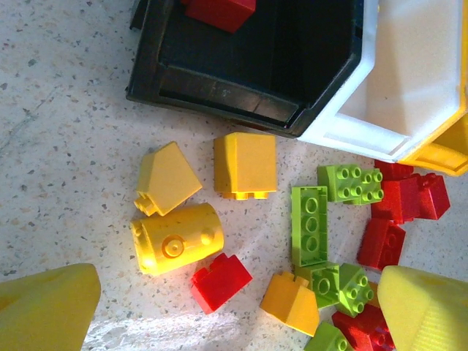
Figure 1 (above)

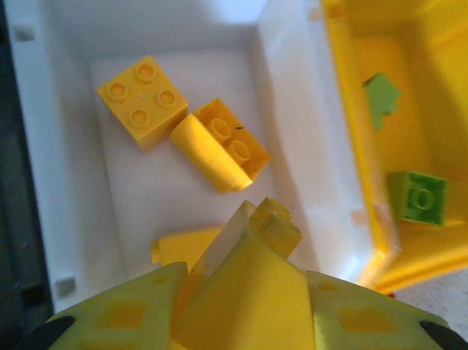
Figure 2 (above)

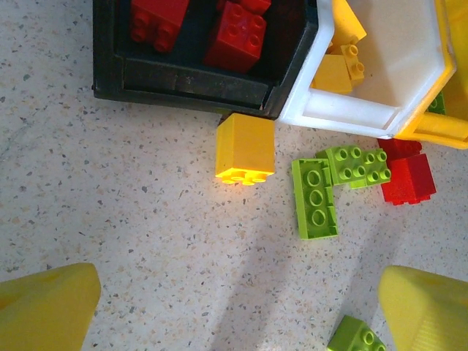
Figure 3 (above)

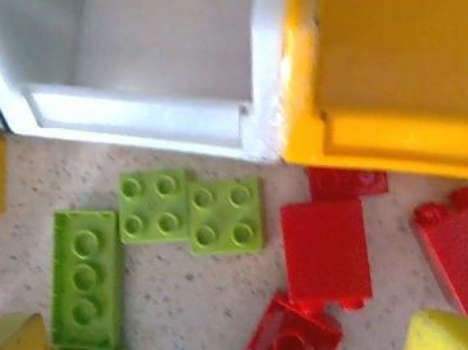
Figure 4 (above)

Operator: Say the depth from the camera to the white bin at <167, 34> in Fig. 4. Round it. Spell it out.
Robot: Twenty-four centimetres.
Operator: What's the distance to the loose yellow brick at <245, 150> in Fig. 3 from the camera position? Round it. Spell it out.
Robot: Nineteen centimetres.
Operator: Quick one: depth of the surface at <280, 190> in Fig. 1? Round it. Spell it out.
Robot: Twenty-three centimetres.
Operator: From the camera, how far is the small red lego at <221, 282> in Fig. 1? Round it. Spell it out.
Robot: Seventeen centimetres.
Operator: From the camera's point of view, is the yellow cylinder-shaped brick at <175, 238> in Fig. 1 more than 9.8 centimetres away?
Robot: Yep.
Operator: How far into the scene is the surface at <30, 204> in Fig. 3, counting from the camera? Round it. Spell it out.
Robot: Sixteen centimetres.
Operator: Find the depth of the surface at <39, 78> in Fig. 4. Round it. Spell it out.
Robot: Twenty-two centimetres.
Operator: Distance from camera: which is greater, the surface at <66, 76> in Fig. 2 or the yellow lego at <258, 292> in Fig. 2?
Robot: The surface at <66, 76> in Fig. 2.
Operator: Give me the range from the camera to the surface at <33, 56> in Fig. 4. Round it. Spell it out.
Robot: Twenty-one centimetres.
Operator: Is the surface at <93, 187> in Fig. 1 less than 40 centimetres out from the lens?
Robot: Yep.
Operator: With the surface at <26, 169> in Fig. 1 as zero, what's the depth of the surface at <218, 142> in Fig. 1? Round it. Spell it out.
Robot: Five centimetres.
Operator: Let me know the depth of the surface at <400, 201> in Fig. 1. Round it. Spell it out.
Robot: Twenty-six centimetres.
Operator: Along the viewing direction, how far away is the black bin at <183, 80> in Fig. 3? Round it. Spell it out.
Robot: Seventeen centimetres.
